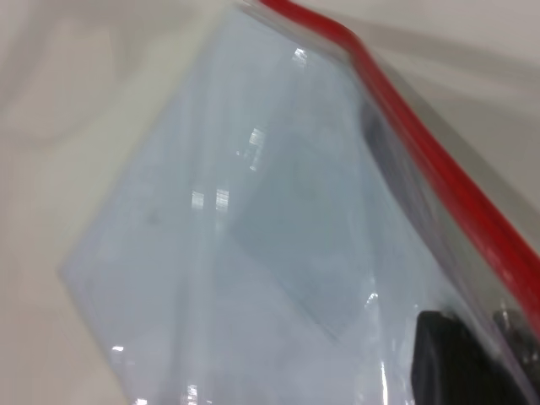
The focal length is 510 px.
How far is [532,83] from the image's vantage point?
20.4cm

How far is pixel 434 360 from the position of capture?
0.101 m

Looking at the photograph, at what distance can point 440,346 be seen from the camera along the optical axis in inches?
4.10

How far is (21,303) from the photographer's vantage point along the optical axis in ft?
1.287

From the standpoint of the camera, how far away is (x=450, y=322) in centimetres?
11.6

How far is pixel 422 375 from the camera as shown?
11.6 centimetres

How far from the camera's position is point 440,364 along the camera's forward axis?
0.319 ft

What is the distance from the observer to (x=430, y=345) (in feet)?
0.349

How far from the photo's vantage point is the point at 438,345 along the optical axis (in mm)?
104
